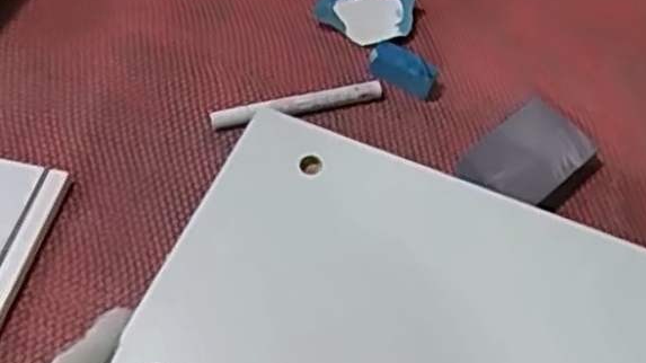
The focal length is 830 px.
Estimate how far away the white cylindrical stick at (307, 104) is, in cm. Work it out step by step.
Opposite edges: (209, 122), (383, 89)
Actual size ≈ 14.9 cm
Size in pixels = √((383 - 209)² + (122 - 89)²) = 177 px
Depth = focal length × actual size / size in pixels = 830 × 14.9 / 177 = 69.9 cm
